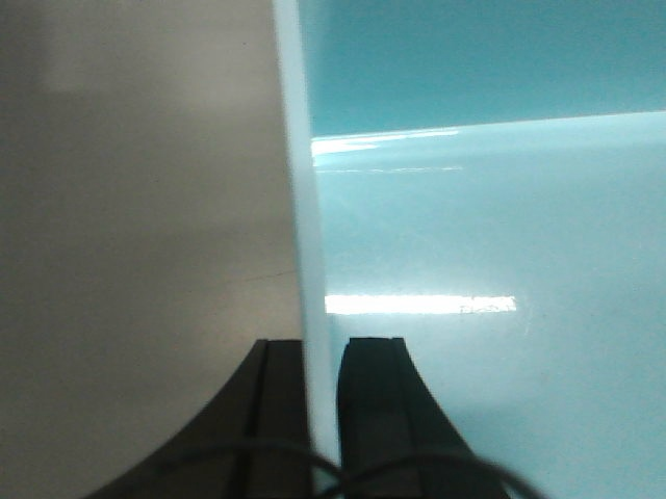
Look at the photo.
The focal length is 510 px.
Q1. What depth does the camera see point (607, 471) at? [inches] Return JSON.
A1. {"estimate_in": 6.9}

Q2. What's the distance to point (326, 241) from the camera position? [inches] Return JSON.
A2. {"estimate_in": 7.9}

Q3. Let me know the depth of point (471, 268). [inches] Return JSON.
A3. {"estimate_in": 7.6}

Q4. For point (635, 105) and point (290, 24), which is farther from the camera? Return JSON.
A4. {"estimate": "point (635, 105)"}

Q5. From the camera's viewpoint, is point (449, 362) closer in than point (493, 26)? Return JSON.
A5. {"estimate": false}

Q6. Estimate how far point (471, 268) lies from point (290, 24) in the physical scene. [inches] Return JSON.
A6. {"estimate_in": 4.9}

